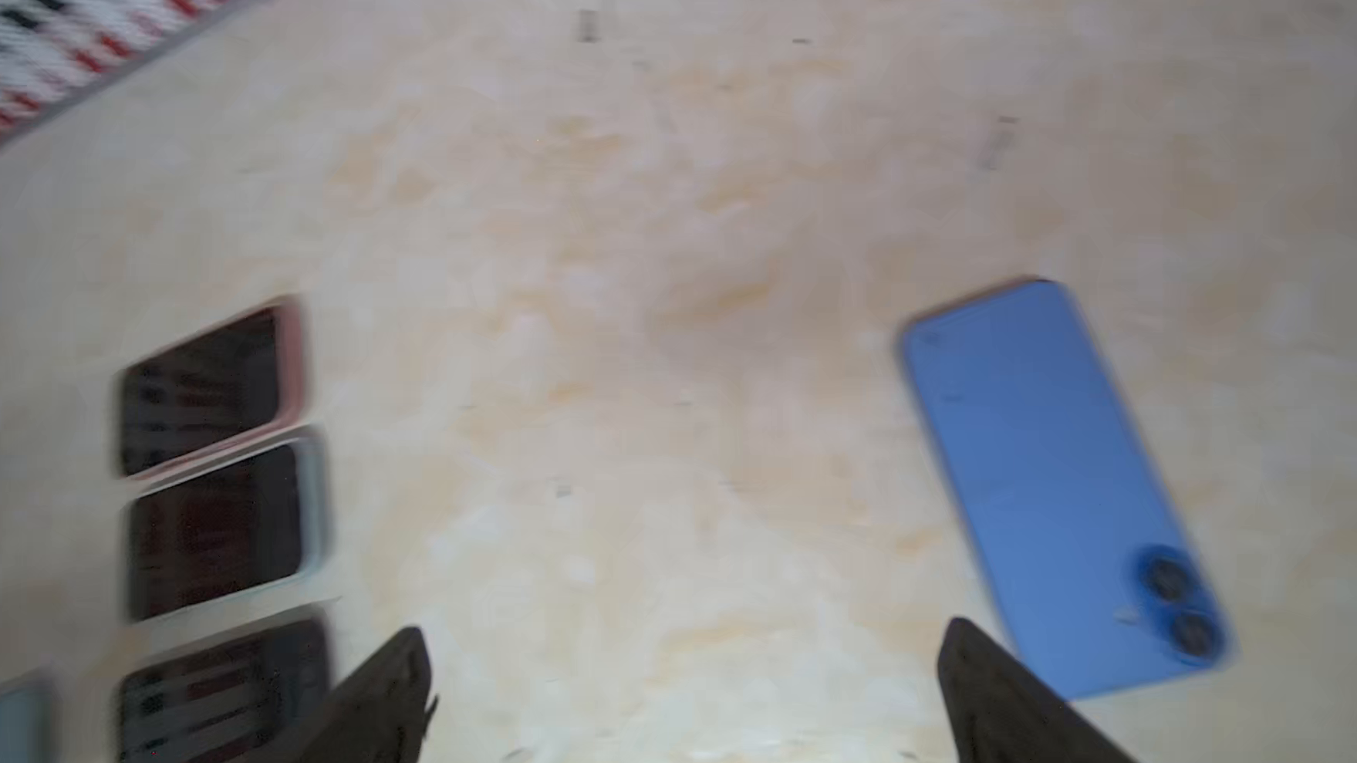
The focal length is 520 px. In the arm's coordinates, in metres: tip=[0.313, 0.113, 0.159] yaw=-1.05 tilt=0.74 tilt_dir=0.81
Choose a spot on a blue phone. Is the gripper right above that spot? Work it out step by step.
Blue phone: pixel (1052, 488)
Going straight down, the gripper lands at: (756, 562)
Gap right in the picture ≈ 0.119 m
Gap up in the picture ≈ 0.030 m
Picture right, in the arm's axes = (cos(yaw), sin(yaw)) = (cos(-1.05), sin(-1.05)) = (0.498, -0.867)
Picture up, in the arm's axes = (-sin(yaw), cos(yaw)) = (0.867, 0.498)
Move = gap right · picture right + gap up · picture up = 0.119 · (0.498, -0.867) + 0.030 · (0.867, 0.498) = (0.085, -0.088) m
Target = tip + move = (0.313, 0.113) + (0.085, -0.088) = (0.398, 0.025) m
Length of the move = √(0.085² + (-0.088)²) = 0.122 m
Lined up (within 0.02 m)? 0.122 ≥ 0.02, so no
